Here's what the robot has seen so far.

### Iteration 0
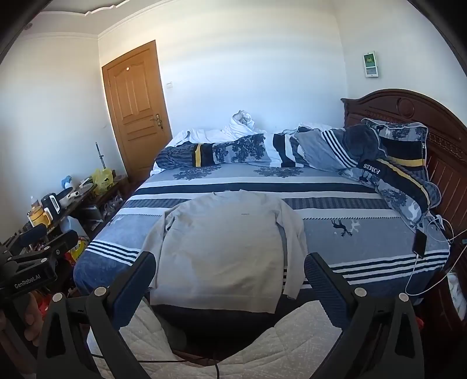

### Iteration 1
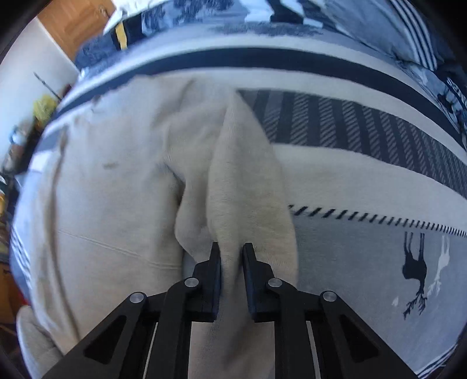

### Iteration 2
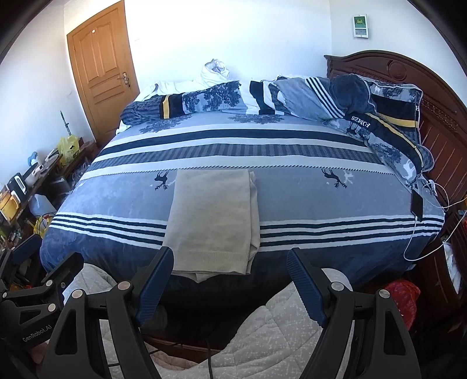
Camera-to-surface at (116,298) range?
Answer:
The photo places the surface at (116,298) at a depth of 0.07m.
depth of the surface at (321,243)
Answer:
The distance from the camera to the surface at (321,243) is 0.40m.
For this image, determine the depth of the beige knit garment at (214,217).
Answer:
The range from the camera to the beige knit garment at (214,217) is 0.44m.
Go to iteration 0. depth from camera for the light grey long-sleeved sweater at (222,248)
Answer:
Along the camera's viewing axis, the light grey long-sleeved sweater at (222,248) is 0.61m out.
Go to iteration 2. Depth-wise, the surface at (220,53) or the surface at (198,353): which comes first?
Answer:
Between the surface at (198,353) and the surface at (220,53), the nearer to the camera turns out to be the surface at (198,353).
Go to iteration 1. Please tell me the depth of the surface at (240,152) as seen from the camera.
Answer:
The surface at (240,152) appears at a camera distance of 0.15m.
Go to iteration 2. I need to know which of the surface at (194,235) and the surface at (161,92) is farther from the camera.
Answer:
Given the surface at (194,235) and the surface at (161,92), the farther one from the lens is the surface at (161,92).
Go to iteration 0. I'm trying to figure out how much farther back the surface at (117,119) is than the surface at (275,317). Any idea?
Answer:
Relative to the surface at (275,317), the surface at (117,119) is further back by 1.66m.
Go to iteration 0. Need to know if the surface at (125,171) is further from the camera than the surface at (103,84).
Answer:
yep
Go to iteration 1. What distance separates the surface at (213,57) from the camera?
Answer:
The surface at (213,57) is at a depth of 0.26m.
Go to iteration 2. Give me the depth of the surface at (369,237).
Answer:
The camera sees the surface at (369,237) at a depth of 0.39m.
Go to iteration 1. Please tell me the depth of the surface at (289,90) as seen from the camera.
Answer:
The surface at (289,90) lies at roughly 0.20m from the camera.
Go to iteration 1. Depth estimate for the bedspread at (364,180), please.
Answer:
In camera coordinates, the bedspread at (364,180) has a depth of 0.15m.
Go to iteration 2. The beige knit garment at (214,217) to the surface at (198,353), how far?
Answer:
The direct distance between the beige knit garment at (214,217) and the surface at (198,353) works out to 0.34m.
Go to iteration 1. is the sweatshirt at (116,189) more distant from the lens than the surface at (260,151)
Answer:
yep
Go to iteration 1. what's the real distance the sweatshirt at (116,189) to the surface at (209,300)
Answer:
Between the sweatshirt at (116,189) and the surface at (209,300), the distance is 0.19m.
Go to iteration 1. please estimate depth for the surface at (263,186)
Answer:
The range from the camera to the surface at (263,186) is 0.15m.
